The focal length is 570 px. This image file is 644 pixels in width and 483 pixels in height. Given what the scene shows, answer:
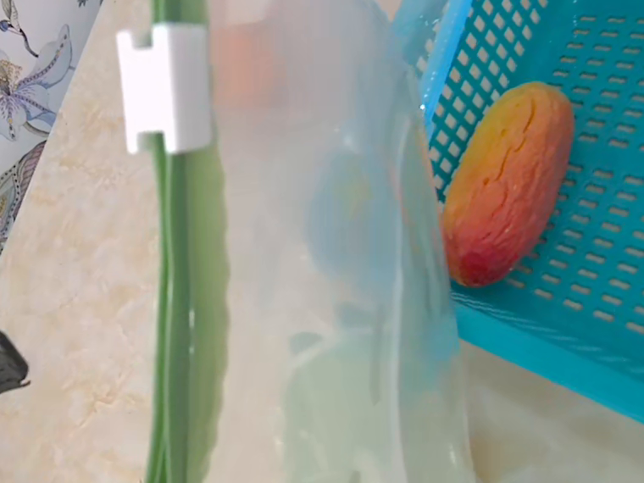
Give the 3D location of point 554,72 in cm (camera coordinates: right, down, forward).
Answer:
(13.9, -9.8, 41.2)

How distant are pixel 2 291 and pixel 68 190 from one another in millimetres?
146

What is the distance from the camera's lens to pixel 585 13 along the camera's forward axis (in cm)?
41.4

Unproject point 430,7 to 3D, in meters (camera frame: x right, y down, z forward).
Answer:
(0.053, -0.117, 0.338)

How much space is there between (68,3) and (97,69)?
127 mm

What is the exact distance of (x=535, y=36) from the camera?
416 mm

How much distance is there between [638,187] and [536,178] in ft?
0.196

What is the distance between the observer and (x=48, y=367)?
54.5 cm

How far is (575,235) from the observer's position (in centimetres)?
37.1

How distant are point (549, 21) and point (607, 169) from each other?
104mm

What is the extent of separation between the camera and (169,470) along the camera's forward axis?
0.072m

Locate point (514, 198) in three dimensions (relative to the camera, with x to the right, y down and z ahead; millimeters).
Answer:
(97, -20, 340)

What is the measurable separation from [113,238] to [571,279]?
0.405 meters

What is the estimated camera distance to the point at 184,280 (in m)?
0.074

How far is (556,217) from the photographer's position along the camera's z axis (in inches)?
14.84

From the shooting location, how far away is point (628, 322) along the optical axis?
13.50 inches

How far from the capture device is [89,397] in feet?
1.663
